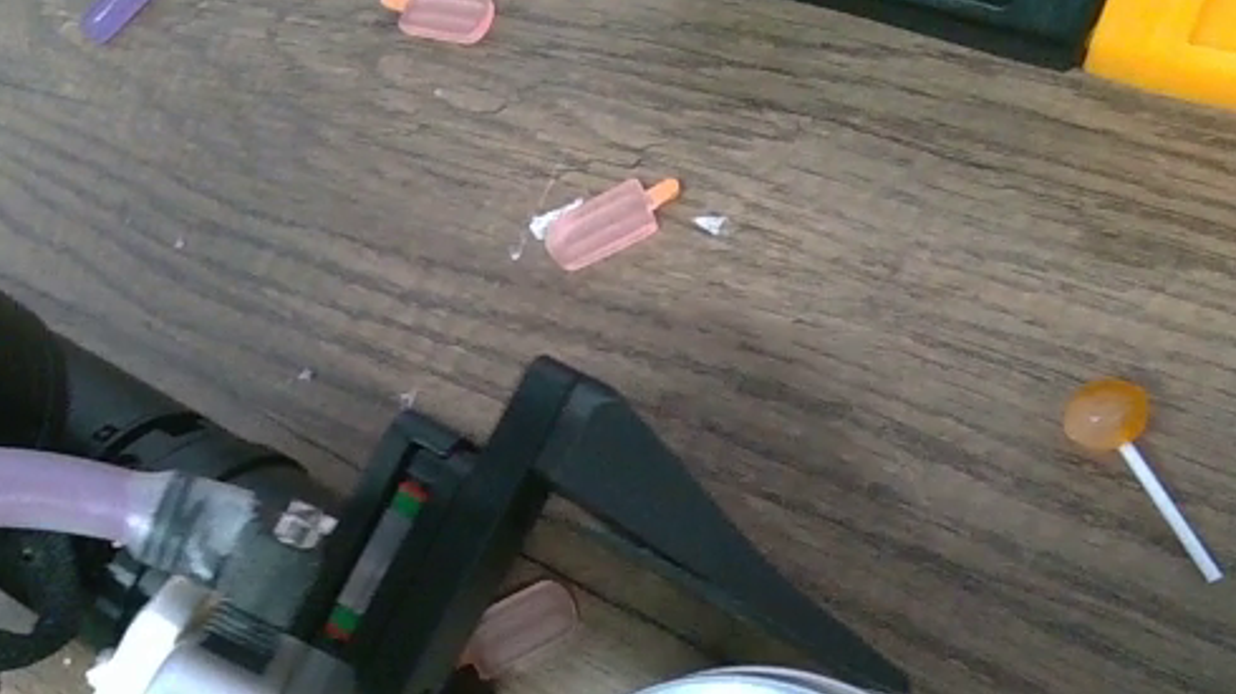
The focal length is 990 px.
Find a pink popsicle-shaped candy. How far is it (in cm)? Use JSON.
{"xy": [616, 218], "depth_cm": 24.6}
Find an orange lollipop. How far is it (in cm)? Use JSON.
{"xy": [1108, 412], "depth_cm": 18.9}
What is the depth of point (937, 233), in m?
0.22
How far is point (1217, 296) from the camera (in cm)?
19.7
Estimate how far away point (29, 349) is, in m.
0.17
